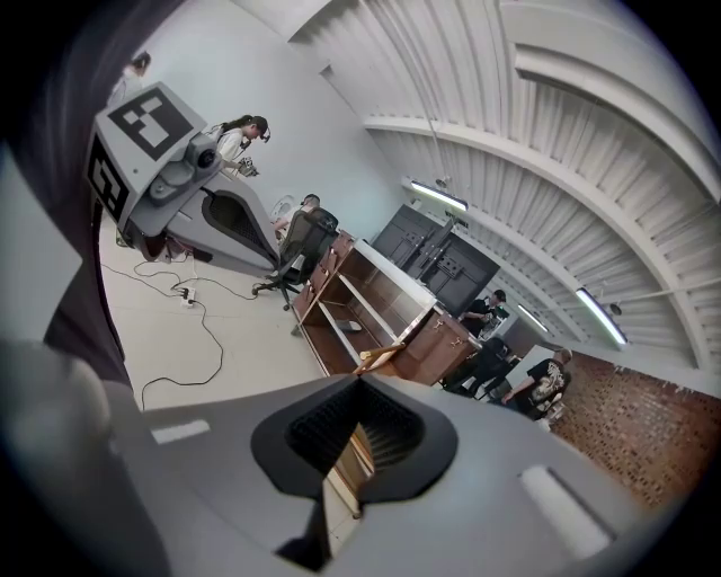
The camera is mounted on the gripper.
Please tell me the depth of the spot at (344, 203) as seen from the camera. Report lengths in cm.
300.6 centimetres, roughly.
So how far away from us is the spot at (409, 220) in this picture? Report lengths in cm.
Looks like 170.1 centimetres.
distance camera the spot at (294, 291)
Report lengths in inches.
Somewhere near 78.8 inches.
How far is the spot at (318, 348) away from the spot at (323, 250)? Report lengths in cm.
Estimated: 91.7 centimetres.
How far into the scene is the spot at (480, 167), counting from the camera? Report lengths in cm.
172.0 centimetres, roughly.
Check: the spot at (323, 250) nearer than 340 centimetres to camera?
yes
